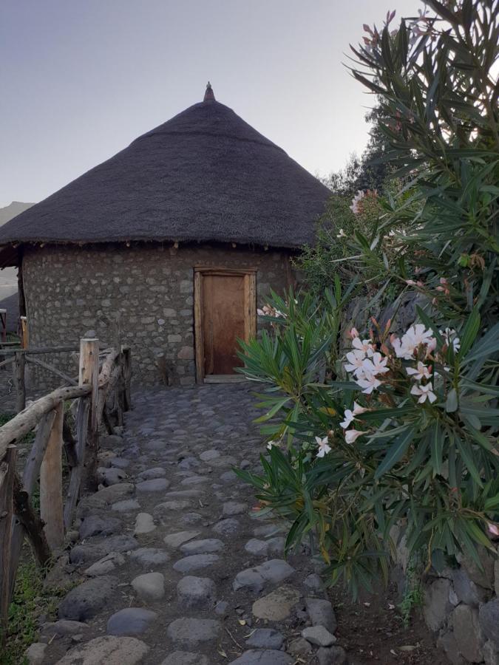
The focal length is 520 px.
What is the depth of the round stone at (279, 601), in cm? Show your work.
Edges: (254, 617), (299, 592)
Actual span ≈ 24.6 cm
Span in pixels = √((299 - 254)² + (617 - 592)²) = 51 px
Depth = focal length × actual span / span in pixels = 520 × 24.6 / 51 = 250.8 cm
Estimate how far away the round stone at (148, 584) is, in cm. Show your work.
Edges: (131, 586), (165, 586)
Actual span ≈ 17.8 cm
Span in pixels = 165 - 131 = 34 px
Depth = focal length × actual span / span in pixels = 520 × 17.8 / 34 = 272.2 cm
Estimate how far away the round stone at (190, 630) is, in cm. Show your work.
Edges: (166, 631), (219, 633)
Actual span ≈ 23.9 cm
Span in pixels = √((219 - 166)² + (633 - 631)²) = 53 px
Depth = focal length × actual span / span in pixels = 520 × 23.9 / 53 = 234.5 cm
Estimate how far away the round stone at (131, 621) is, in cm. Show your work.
Edges: (108, 620), (155, 620)
Actual span ≈ 22.3 cm
Span in pixels = 155 - 108 = 47 px
Depth = focal length × actual span / span in pixels = 520 × 22.3 / 47 = 246.7 cm
